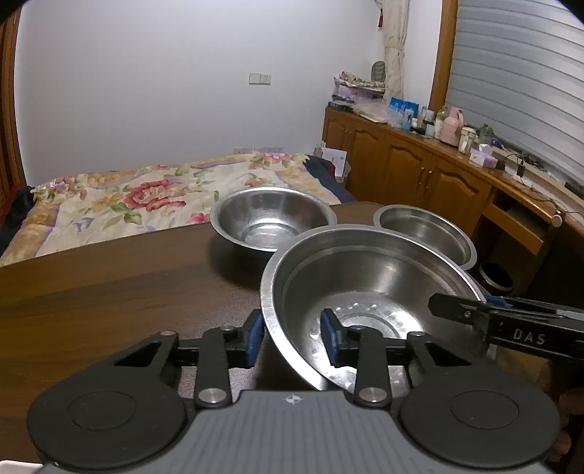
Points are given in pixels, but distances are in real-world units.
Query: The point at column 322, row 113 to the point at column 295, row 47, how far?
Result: About 0.6 m.
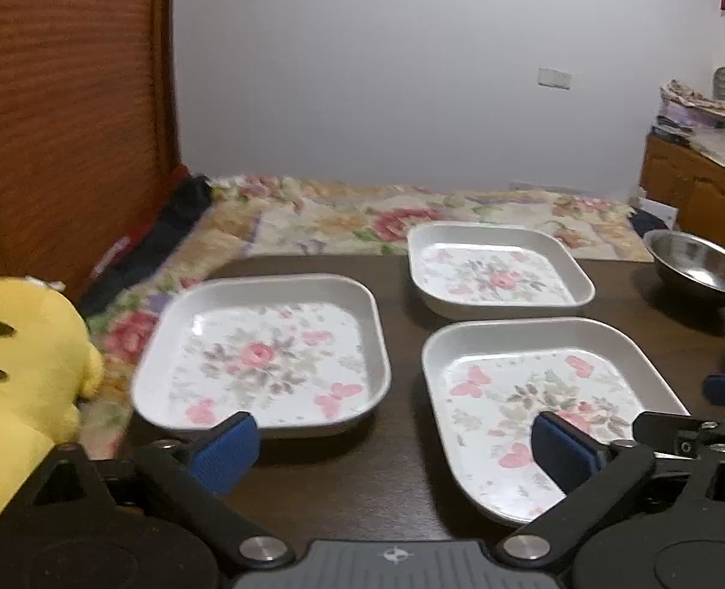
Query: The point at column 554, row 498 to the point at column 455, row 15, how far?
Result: About 2.1 m.
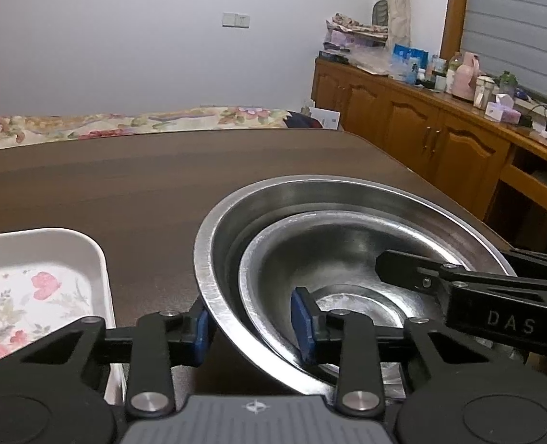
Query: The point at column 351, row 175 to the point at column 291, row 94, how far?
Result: About 2.1 m.
